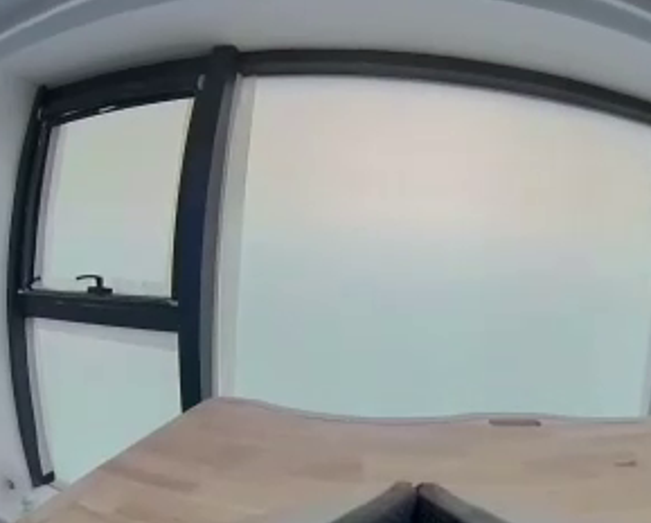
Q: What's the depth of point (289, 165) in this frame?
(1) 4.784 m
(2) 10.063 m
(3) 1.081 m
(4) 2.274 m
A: 3
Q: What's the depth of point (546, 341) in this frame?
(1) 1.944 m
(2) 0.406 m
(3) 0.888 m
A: 3
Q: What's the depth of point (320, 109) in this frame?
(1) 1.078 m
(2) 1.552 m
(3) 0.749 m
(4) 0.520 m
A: 1
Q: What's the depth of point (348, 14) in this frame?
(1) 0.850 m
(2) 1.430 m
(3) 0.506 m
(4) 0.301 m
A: 1
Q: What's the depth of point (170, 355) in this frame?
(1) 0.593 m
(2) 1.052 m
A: 2
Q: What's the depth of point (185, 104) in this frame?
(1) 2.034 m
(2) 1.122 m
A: 2
